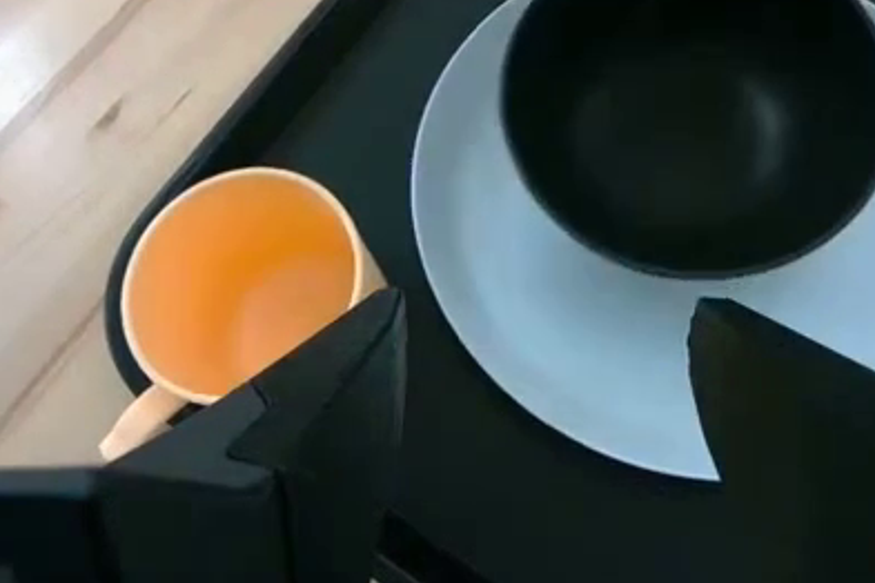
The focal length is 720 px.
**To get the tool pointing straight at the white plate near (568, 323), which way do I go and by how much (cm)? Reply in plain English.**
Slide 3.0 centimetres to the right and 11.8 centimetres down.

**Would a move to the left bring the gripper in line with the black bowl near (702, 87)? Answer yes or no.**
No.

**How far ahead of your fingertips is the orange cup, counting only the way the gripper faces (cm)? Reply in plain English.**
About 20.2 centimetres.

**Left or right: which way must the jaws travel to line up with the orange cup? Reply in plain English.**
Confirmed: left.

